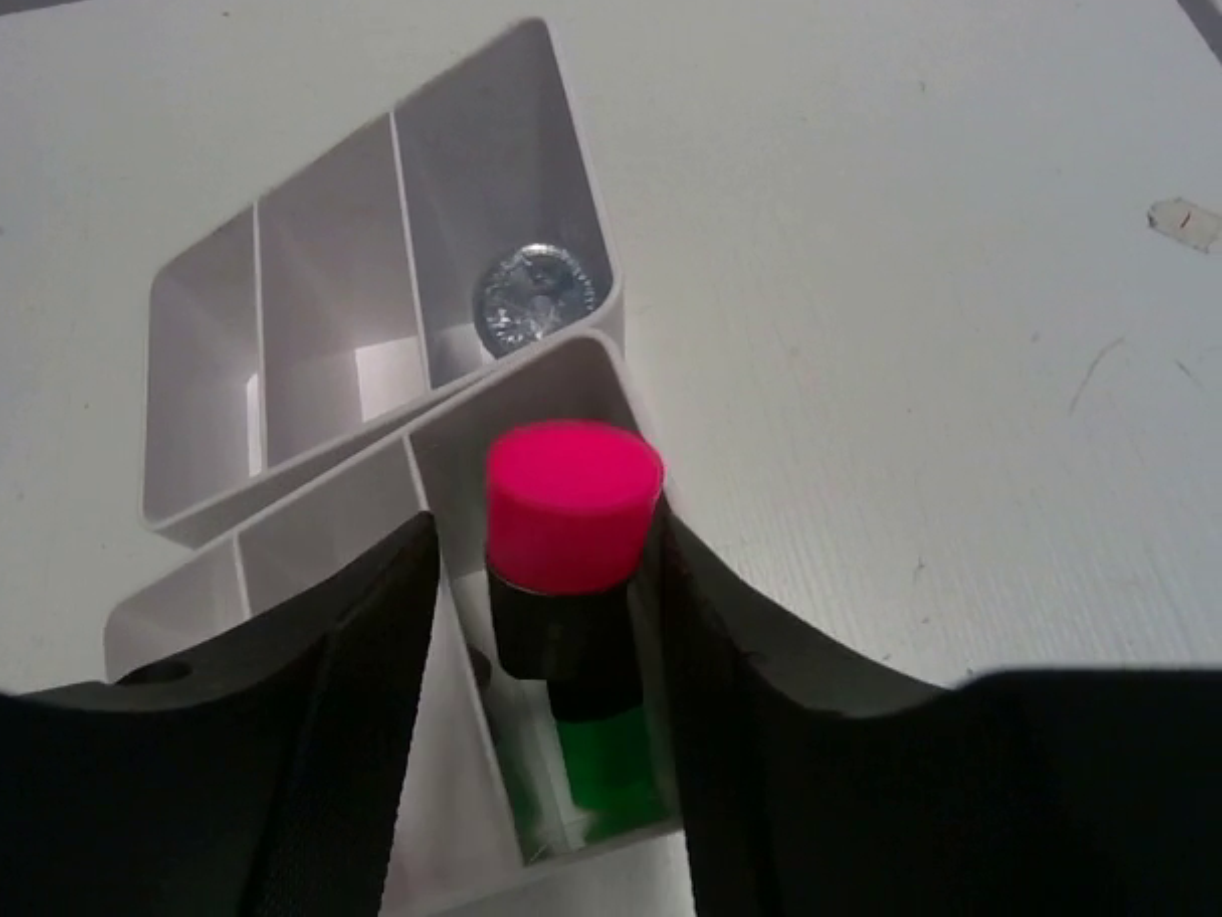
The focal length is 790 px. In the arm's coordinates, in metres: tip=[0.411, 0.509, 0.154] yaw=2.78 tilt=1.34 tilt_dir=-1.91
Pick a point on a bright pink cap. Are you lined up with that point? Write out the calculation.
Bright pink cap: at (573, 497)
Spot straight below the gripper: (545, 534)
Offset right in the picture ~ 0.008 m
Offset up in the picture ~ -0.007 m (measured parallel to the ground, though from here the point appears above the landing spot)
Picture right, in the arm's axes = (cos(yaw), sin(yaw)) = (cos(2.78), sin(2.78)) = (-0.935, 0.354)
Picture up, in the arm's axes = (-sin(yaw), cos(yaw)) = (-0.354, -0.935)
Move = offset right * picture right + offset up * picture up = 0.008 * (-0.935, 0.354) + (-0.007) * (-0.354, -0.935) = (-0.005, 0.009) m
New position = tip + move = (0.411, 0.509) + (-0.005, 0.009) = (0.406, 0.518) m
Length of the move = sqrt((-0.005)**2 + 0.009**2) = 0.010 m
Lined up (within 0.02 m)? 0.010 < 0.02, so yes
